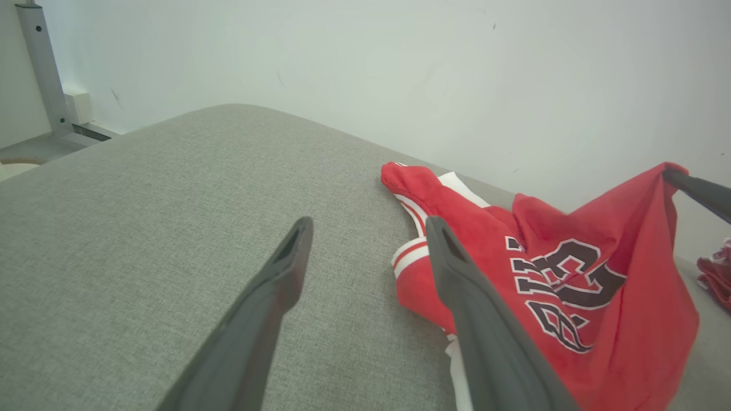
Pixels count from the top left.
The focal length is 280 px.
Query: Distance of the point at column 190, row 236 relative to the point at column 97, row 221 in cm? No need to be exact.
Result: 7
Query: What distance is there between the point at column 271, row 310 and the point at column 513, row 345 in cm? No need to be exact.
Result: 6
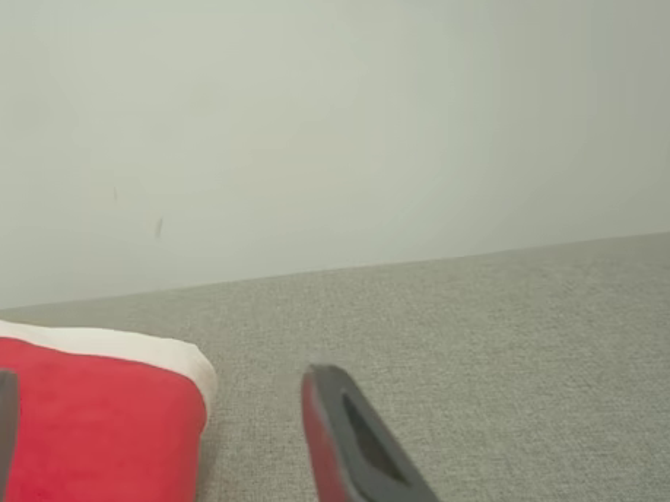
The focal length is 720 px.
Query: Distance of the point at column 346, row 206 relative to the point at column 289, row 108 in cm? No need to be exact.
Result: 10
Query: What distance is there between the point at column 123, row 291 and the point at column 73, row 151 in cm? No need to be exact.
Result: 13
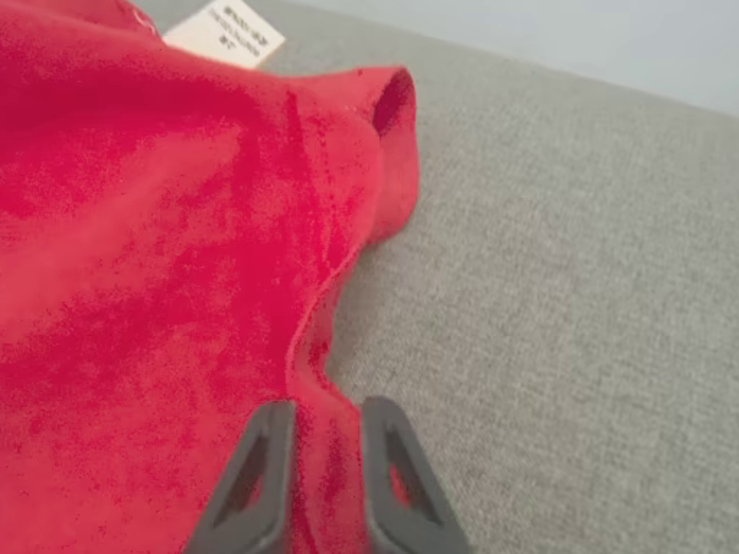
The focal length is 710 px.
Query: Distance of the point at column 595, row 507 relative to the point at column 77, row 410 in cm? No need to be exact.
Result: 10
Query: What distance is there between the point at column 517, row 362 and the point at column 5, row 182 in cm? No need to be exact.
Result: 13
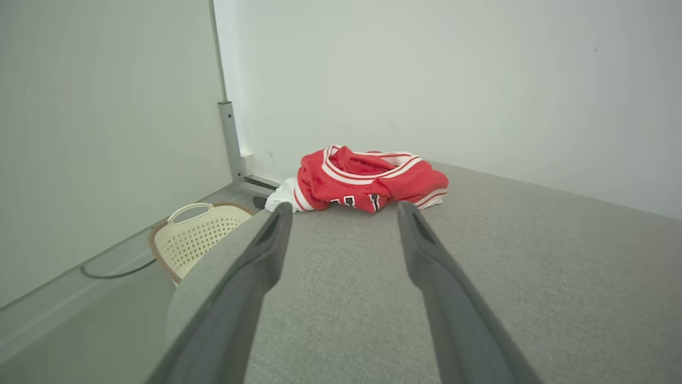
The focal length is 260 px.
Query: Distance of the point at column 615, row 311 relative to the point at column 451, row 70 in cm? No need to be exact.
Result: 57
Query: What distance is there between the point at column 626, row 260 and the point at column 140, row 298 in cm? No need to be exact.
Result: 90
